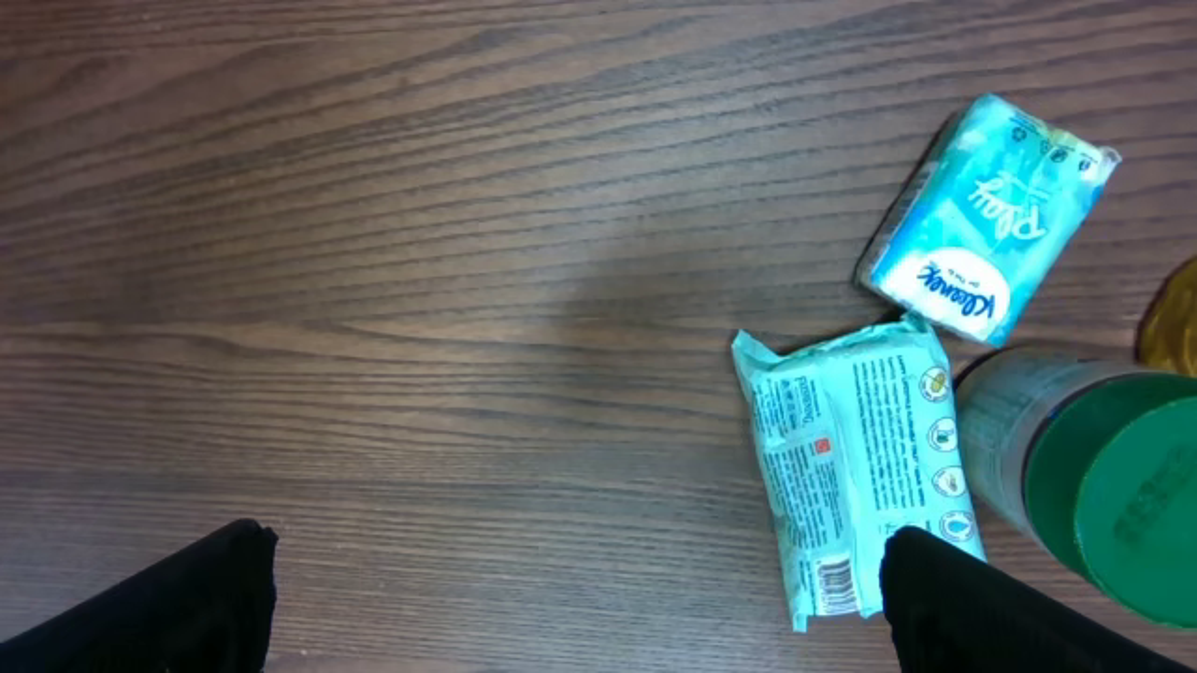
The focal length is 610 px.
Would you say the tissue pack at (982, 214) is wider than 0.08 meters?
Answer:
No
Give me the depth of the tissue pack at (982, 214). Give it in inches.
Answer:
8.1
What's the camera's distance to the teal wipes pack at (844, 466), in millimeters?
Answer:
225
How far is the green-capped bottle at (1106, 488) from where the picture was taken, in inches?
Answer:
6.3
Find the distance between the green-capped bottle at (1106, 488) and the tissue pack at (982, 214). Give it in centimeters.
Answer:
9.5
